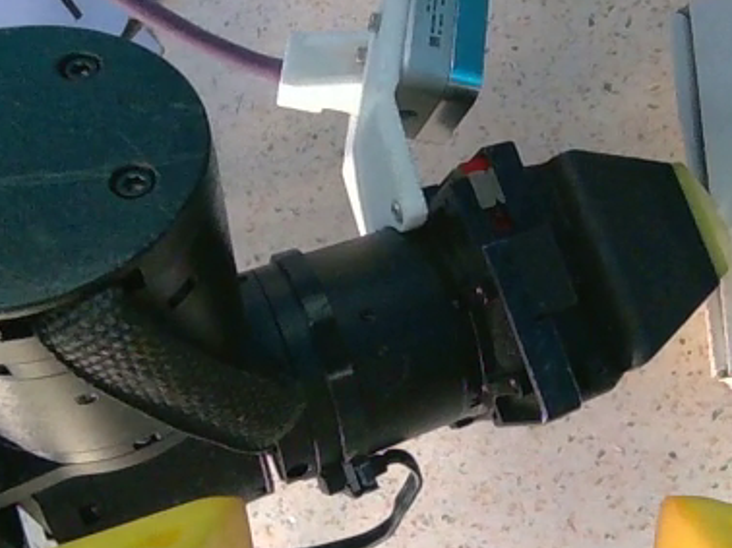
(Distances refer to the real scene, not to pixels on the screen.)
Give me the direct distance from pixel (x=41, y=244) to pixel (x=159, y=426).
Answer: Approximately 4.0 cm
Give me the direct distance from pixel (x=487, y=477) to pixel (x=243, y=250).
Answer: Approximately 17.4 cm
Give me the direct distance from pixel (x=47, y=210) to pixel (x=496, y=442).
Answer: Approximately 22.5 cm
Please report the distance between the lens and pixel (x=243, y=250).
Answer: Approximately 39.6 cm
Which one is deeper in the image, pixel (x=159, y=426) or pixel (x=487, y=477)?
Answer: Pixel (x=487, y=477)
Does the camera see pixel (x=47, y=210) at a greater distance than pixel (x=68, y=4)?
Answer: No
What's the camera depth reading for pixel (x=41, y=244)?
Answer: Approximately 10.6 cm
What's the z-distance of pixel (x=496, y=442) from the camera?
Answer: Approximately 29.8 cm
